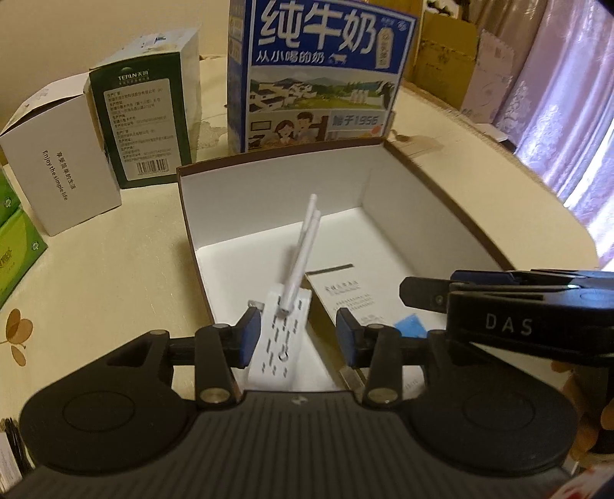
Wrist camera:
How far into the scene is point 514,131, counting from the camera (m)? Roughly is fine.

1.20 metres.

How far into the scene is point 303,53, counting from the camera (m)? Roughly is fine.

0.27 metres.

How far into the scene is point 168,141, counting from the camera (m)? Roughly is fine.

0.35 metres.

